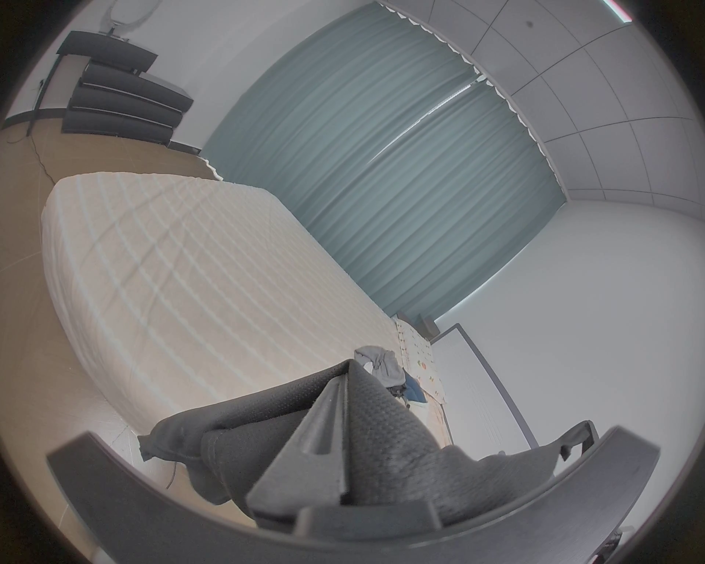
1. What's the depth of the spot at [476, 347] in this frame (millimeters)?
The camera is 1291 millimeters from the spot at [476, 347].
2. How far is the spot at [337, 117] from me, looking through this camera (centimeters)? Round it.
That's 145 centimeters.
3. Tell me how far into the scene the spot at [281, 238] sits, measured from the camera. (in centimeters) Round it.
The camera is 103 centimeters from the spot at [281, 238].
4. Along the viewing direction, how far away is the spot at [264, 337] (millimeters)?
Close to 513 millimeters.
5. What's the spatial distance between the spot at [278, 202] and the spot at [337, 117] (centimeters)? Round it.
Estimated: 102 centimeters.
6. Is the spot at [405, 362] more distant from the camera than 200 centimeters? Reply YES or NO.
NO
